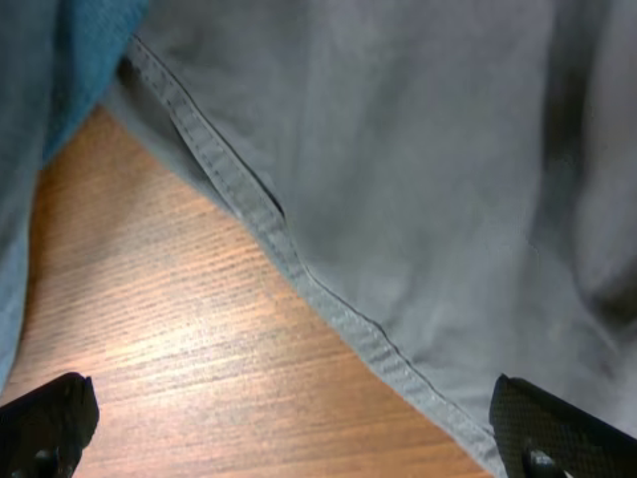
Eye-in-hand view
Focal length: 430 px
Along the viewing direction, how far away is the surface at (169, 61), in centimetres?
11.9 centimetres
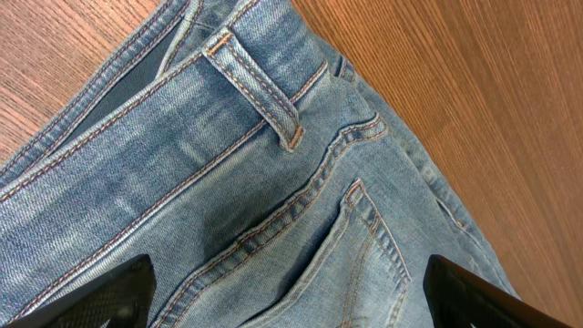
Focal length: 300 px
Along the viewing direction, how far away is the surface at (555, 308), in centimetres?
34.2 centimetres
